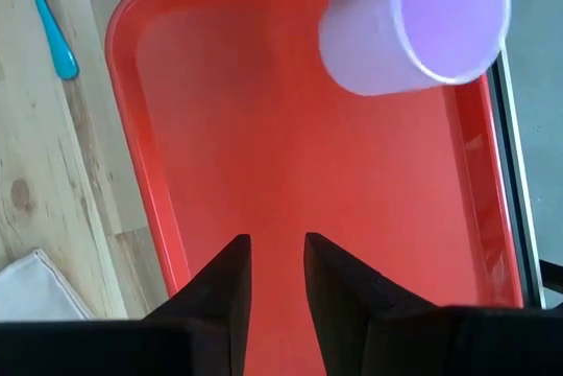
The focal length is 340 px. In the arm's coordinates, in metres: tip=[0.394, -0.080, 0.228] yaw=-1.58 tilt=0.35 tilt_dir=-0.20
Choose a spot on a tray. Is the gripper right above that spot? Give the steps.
Tray: at (275, 157)
Spot straight below the gripper: (241, 206)
Offset right in the image: about 0.035 m
Offset up in the image: about 0.049 m
Image right, in the arm's axes = (cos(yaw), sin(yaw)) = (cos(-1.58), sin(-1.58)) = (-0.009, -1.000)
Image up, in the arm's axes = (-sin(yaw), cos(yaw)) = (1.000, -0.009)
Move = offset right * image right + offset up * image up = 0.035 * (-0.009, -1.000) + 0.049 * (1.000, -0.009) = (0.049, -0.035) m
New position = tip + move = (0.394, -0.080) + (0.049, -0.035) = (0.443, -0.115) m
Length of the move = sqrt(0.049^2 + (-0.035)^2) = 0.060 m
Lined up (within 0.02 m)? 0.060 >= 0.02, so no
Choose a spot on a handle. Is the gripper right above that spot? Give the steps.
Handle: at (67, 69)
Spot straight below the gripper: (241, 206)
Offset right in the image: about -0.164 m
Offset up in the image: about 0.128 m
Image right, in the arm's axes = (cos(yaw), sin(yaw)) = (cos(-1.58), sin(-1.58)) = (-0.009, -1.000)
Image up, in the arm's axes = (-sin(yaw), cos(yaw)) = (1.000, -0.009)
Move = offset right * image right + offset up * image up = -0.164 * (-0.009, -1.000) + 0.128 * (1.000, -0.009) = (0.129, 0.163) m
New position = tip + move = (0.394, -0.080) + (0.129, 0.163) = (0.523, 0.083) m
Length of the move = sqrt(0.129^2 + 0.163^2) = 0.208 m
Lined up (within 0.02 m)? 0.208 >= 0.02, so no
